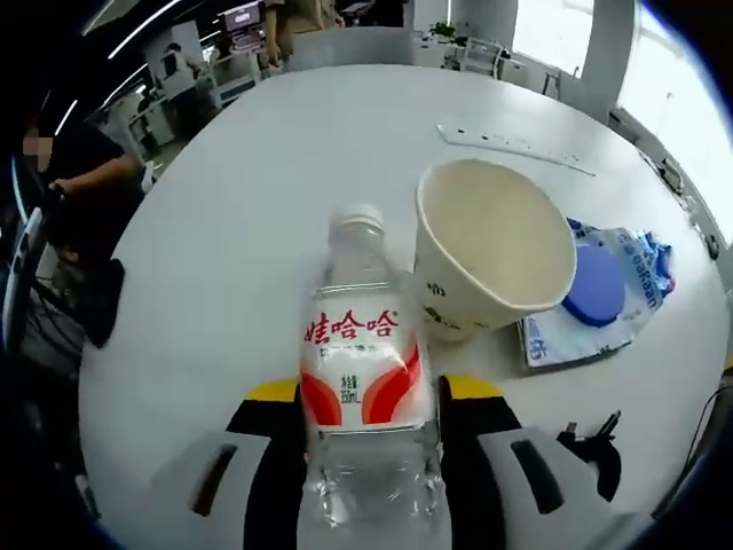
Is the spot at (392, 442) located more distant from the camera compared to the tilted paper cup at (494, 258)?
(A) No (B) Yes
A
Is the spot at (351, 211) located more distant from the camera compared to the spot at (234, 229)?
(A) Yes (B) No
B
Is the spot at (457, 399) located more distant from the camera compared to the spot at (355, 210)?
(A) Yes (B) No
B
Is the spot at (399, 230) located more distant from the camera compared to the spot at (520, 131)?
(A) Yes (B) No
B
